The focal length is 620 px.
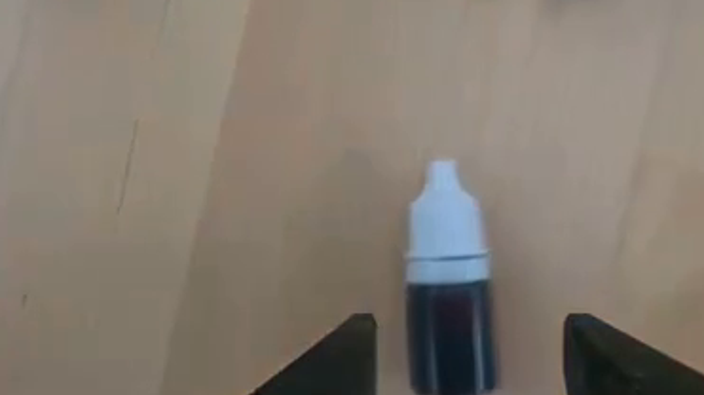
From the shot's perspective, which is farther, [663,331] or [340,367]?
[663,331]

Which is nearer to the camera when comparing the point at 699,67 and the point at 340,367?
the point at 340,367

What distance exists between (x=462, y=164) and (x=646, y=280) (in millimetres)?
50

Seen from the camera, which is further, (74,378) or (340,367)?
(74,378)

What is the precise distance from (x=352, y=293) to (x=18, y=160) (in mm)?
79

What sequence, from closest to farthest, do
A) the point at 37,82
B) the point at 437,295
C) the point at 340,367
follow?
the point at 340,367 → the point at 437,295 → the point at 37,82

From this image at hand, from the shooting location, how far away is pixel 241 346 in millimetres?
139

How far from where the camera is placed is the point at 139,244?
0.14 meters

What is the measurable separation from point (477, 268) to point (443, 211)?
0.044 ft

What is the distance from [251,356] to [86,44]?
78 mm

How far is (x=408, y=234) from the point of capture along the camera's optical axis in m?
0.14

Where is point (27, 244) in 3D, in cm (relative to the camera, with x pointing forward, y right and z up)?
(14.1, -7.1, -1.0)

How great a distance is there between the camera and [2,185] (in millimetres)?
142

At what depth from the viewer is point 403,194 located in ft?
0.46

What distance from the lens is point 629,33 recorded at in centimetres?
14.0

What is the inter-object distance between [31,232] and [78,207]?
1.2 cm

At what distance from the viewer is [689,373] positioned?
7.5 centimetres

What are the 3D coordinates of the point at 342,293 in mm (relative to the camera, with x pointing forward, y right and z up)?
(139, -2, -22)

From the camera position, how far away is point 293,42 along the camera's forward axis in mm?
142

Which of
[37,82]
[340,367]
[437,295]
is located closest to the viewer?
[340,367]

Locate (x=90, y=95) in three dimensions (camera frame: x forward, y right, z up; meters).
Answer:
(0.143, -0.057, 0.022)

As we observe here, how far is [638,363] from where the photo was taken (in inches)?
3.10

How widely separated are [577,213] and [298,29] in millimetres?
75
